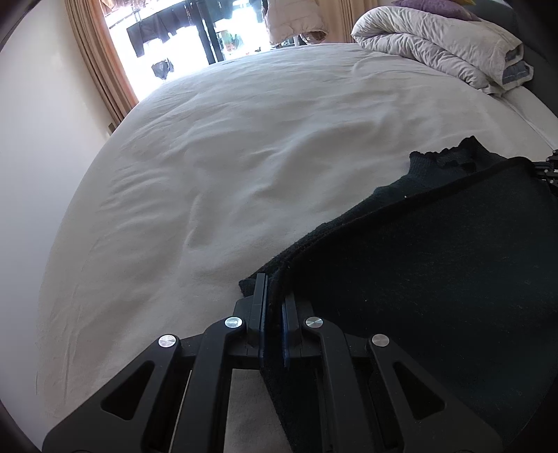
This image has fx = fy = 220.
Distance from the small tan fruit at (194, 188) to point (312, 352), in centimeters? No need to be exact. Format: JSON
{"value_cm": null}
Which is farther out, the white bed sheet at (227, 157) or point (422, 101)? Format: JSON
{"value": "point (422, 101)"}
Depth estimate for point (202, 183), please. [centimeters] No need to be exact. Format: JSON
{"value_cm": 23}
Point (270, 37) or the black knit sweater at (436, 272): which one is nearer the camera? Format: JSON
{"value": "black knit sweater at (436, 272)"}
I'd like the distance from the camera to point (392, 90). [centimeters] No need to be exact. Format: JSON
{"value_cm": 34}
